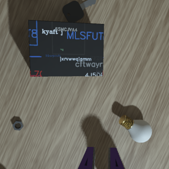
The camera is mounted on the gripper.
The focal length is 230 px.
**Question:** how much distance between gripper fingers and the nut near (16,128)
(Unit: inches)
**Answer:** 8.3 inches

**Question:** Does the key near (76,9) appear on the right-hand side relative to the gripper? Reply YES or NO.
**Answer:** NO

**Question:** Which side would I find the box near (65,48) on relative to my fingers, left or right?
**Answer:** Left

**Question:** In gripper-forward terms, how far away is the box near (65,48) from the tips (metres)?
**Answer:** 0.147 metres

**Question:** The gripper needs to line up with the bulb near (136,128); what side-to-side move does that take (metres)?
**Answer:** Right 0.050 metres

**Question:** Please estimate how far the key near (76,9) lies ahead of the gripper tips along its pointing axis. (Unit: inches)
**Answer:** 8.9 inches

